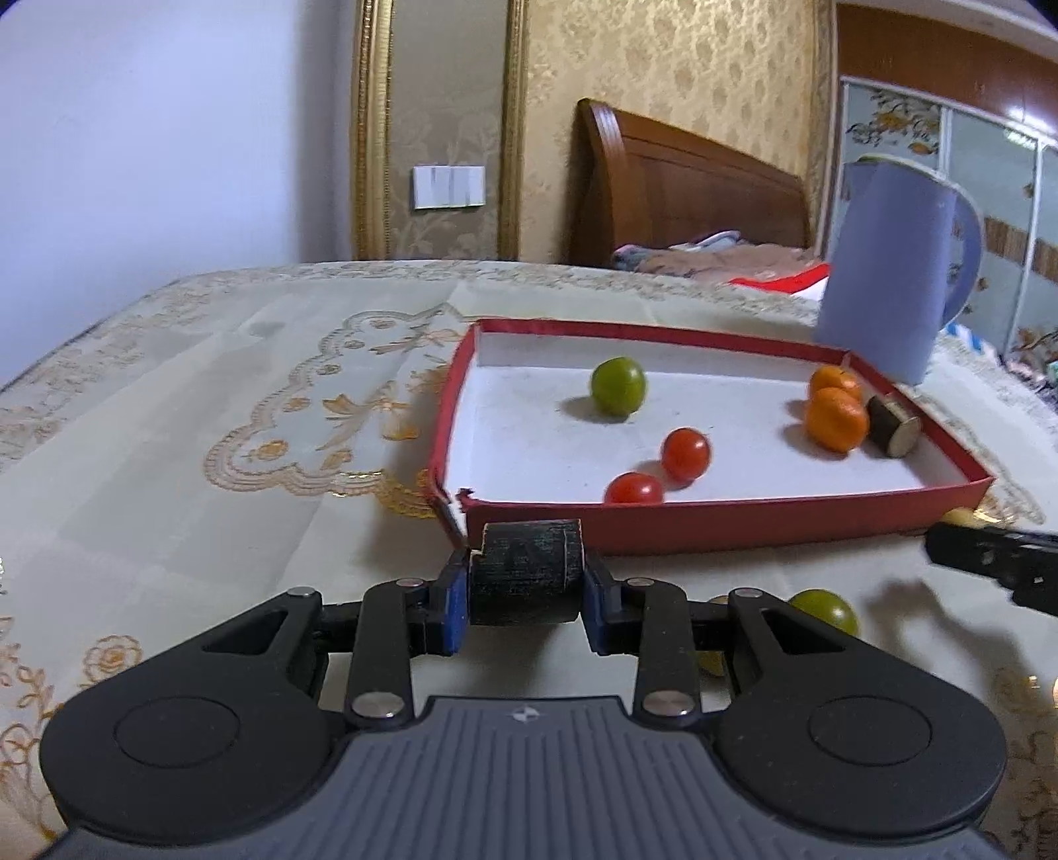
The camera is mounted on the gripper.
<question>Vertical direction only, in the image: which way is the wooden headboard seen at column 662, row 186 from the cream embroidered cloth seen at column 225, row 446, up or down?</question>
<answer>Up.</answer>
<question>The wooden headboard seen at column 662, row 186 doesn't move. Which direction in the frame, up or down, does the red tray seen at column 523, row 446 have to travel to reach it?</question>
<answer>Up.</answer>
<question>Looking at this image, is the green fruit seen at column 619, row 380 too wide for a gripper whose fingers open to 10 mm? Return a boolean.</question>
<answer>True</answer>
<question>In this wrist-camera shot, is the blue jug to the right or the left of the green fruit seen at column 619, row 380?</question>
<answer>Right.</answer>
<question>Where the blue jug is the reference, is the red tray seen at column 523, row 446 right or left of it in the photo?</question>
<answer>Left.</answer>
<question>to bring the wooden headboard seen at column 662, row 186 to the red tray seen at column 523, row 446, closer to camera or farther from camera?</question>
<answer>Closer.</answer>
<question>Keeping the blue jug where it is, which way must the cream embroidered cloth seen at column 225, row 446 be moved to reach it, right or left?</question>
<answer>Right.</answer>
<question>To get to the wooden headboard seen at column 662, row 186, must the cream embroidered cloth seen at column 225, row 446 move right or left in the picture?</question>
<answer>Right.</answer>
